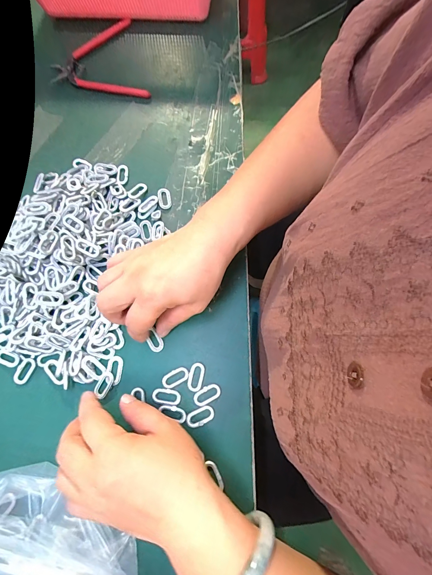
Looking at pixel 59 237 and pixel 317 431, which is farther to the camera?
pixel 59 237

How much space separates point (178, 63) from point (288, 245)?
0.339 m

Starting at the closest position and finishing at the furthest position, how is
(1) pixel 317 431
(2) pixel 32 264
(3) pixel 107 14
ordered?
1. (1) pixel 317 431
2. (2) pixel 32 264
3. (3) pixel 107 14

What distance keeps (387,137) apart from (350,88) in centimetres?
9.6

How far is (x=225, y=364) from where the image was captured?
0.271 meters

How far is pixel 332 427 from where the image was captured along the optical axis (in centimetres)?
15.6

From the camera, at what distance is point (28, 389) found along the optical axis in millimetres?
274

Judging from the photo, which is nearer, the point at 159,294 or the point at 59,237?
the point at 159,294

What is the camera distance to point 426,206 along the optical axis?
0.419ft

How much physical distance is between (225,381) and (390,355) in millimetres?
161

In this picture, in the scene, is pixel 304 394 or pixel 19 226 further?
pixel 19 226

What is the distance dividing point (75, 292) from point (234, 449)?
220mm

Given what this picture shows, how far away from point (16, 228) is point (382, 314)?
0.331m

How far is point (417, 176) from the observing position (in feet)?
0.439

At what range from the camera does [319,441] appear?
166 millimetres

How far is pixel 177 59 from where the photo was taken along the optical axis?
0.385m

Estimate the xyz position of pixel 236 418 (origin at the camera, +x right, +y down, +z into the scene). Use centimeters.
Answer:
(1.9, 12.1, 25.6)

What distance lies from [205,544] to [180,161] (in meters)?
0.358

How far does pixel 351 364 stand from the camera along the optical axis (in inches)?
6.00

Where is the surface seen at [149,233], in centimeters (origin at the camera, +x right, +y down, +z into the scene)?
(-7.5, -6.1, 31.2)

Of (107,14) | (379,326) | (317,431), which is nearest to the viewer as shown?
(379,326)

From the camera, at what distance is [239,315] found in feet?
0.933

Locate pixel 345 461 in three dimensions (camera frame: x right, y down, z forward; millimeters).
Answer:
(69, 93, 148)
